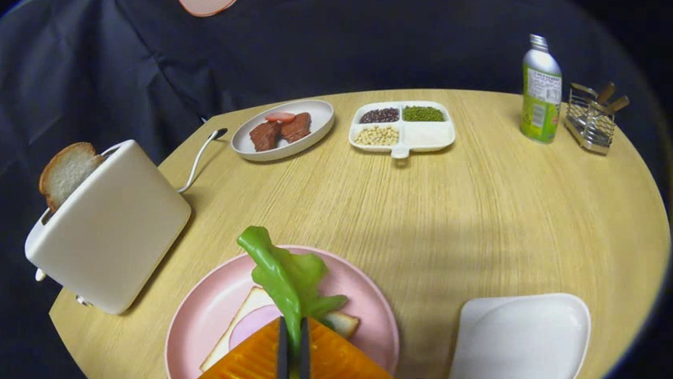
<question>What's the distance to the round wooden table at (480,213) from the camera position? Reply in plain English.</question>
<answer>The round wooden table at (480,213) has a depth from the camera of 24.8 cm.</answer>
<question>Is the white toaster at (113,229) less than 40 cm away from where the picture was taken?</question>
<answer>Yep.</answer>
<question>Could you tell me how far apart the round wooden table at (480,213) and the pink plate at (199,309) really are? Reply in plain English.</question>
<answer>Going straight from the round wooden table at (480,213) to the pink plate at (199,309) covers 30.4 cm.</answer>
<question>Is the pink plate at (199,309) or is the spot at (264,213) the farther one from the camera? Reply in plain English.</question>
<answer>Between the pink plate at (199,309) and the spot at (264,213), the one lying at greater depth is the spot at (264,213).</answer>
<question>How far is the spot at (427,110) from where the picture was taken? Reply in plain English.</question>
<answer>From where the picture was taken, the spot at (427,110) is about 41.0 cm away.</answer>
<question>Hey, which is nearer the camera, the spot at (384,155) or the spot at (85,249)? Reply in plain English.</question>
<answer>Of the spot at (384,155) and the spot at (85,249), the shallower in depth is the spot at (85,249).</answer>
